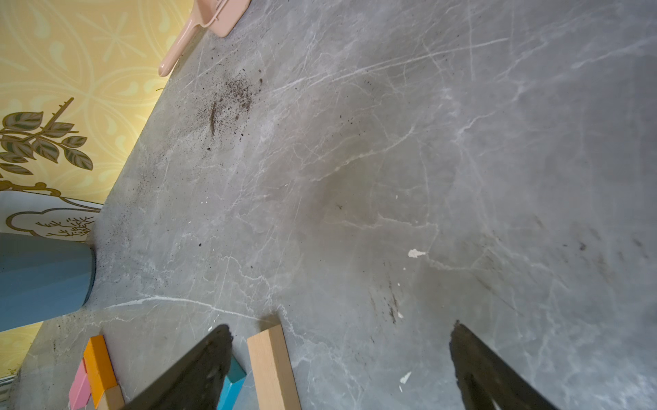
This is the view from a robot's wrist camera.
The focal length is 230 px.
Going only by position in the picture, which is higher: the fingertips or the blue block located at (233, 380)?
the fingertips

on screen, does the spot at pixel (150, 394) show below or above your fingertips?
below

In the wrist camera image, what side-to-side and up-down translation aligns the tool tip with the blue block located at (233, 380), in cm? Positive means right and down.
[-8.5, +11.6]

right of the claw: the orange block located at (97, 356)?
no

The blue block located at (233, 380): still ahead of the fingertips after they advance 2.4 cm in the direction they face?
yes

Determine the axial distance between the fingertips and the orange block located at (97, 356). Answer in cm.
13.0

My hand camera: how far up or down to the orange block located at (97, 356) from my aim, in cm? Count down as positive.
+22.2

